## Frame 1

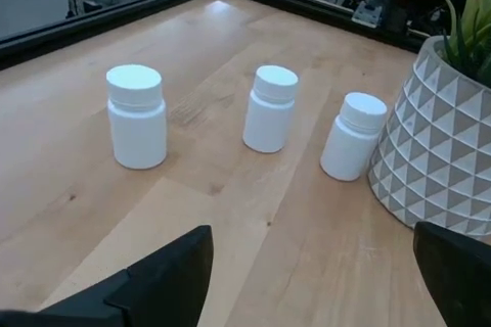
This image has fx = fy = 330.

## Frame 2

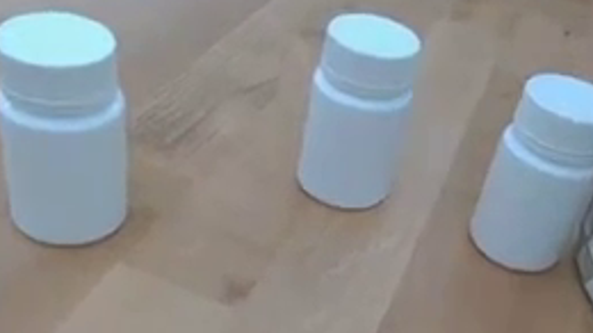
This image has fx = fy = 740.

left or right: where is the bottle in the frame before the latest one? left
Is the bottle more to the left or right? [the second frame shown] left
